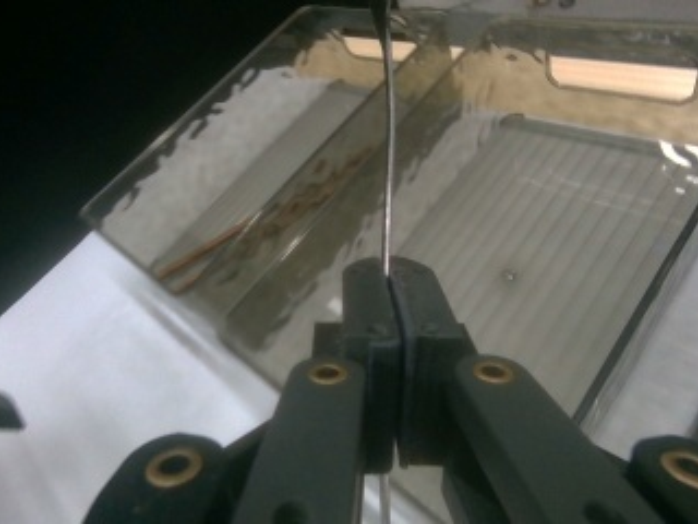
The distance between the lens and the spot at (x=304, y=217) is 29.3 cm.
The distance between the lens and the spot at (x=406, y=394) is 7.8 cm.
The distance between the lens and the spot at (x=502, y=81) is 33.1 cm.
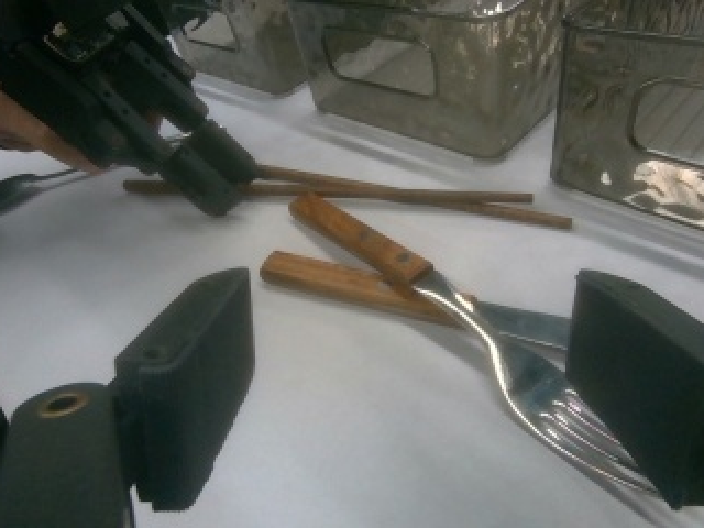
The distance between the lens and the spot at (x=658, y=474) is 7.3 cm.
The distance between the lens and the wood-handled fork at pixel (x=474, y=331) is 17.6 cm.
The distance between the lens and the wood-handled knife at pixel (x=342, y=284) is 20.2 cm.
